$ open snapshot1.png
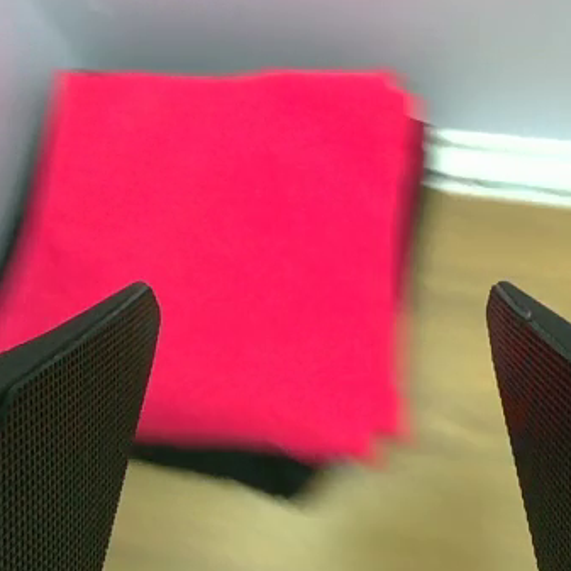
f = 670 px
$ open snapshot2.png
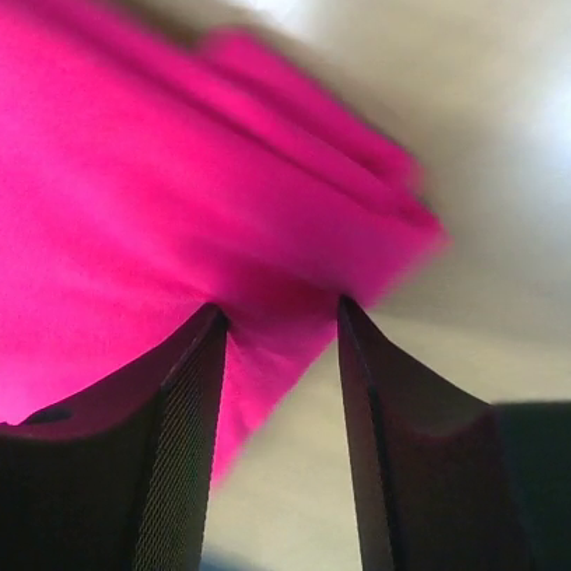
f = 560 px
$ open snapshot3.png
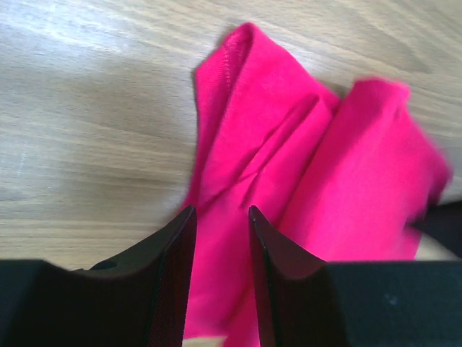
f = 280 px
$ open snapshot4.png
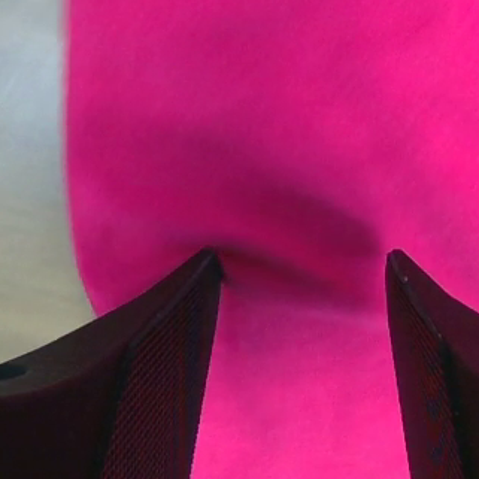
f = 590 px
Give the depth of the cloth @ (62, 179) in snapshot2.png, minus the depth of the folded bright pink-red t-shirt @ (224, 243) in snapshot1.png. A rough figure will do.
-23 centimetres
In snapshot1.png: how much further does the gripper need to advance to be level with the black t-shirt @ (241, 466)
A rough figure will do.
Roughly 4 centimetres
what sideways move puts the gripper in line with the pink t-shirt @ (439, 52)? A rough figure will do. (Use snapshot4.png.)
3 centimetres to the right
